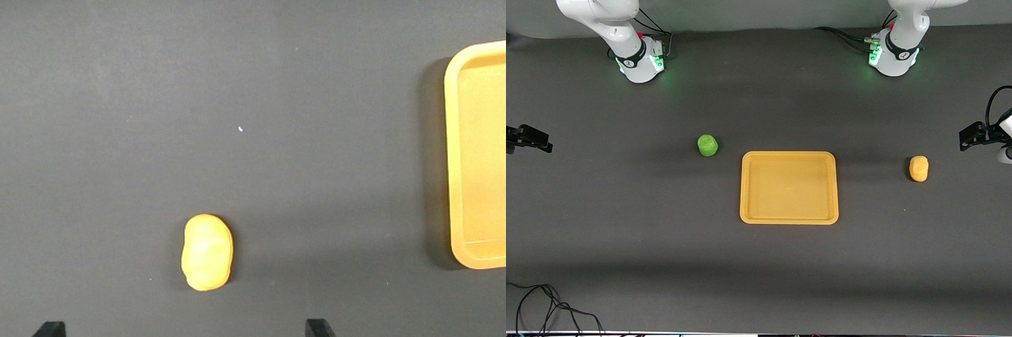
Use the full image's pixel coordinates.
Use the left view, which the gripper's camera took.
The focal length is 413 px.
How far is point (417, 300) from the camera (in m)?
0.529
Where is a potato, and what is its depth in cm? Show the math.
Position in the image: (207, 252)
Endpoints: (203, 292), (212, 214)
Size in the image = √((212 − 203)² + (292 − 214)²) = 79 px
Real size ≈ 9.4 cm
Depth = focal length × real size / size in the image = 413 × 9.4 / 79 = 49.1 cm
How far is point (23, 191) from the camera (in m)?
0.521
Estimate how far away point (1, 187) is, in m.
0.521
